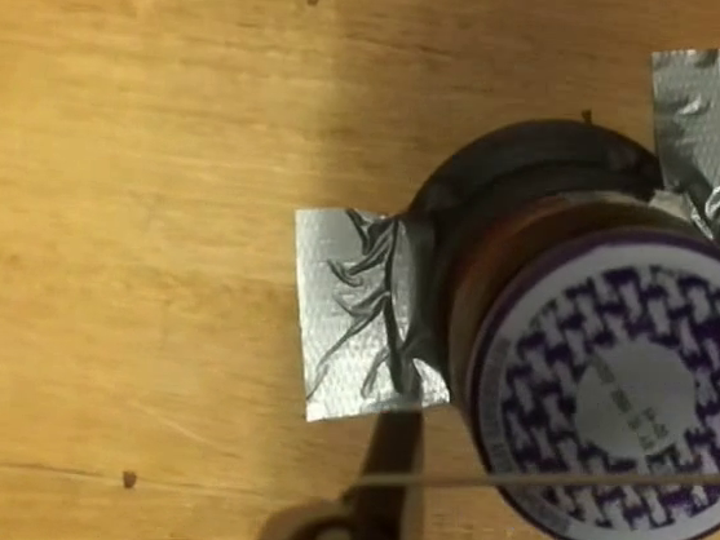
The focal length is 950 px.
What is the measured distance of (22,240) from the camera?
317mm

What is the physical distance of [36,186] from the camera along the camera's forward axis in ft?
1.030

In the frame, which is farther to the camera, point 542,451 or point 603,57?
point 603,57

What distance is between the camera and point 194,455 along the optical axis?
325 millimetres

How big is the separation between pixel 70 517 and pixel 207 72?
154mm

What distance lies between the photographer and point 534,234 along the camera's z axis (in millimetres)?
195

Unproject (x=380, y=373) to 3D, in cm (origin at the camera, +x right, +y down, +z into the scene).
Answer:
(0.7, 3.4, 31.4)

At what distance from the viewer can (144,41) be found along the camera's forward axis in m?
0.305

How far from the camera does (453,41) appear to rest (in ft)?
0.976

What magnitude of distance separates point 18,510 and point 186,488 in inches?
2.17

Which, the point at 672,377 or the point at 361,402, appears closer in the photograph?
the point at 672,377

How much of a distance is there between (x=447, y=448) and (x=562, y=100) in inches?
4.81

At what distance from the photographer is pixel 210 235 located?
12.30 inches

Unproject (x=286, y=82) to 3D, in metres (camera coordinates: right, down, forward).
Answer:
(-0.022, -0.058, 0.303)

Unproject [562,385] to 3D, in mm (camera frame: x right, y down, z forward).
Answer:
(38, 22, 174)

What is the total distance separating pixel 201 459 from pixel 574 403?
181mm

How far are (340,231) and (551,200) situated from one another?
100mm

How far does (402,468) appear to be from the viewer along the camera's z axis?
0.135 m

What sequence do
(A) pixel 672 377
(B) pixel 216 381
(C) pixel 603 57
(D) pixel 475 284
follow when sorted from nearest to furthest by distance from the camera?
(A) pixel 672 377 < (D) pixel 475 284 < (C) pixel 603 57 < (B) pixel 216 381

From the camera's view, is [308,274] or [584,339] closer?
[584,339]

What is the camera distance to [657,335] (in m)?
0.171

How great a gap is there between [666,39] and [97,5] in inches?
6.85

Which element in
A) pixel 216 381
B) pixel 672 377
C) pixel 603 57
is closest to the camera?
pixel 672 377
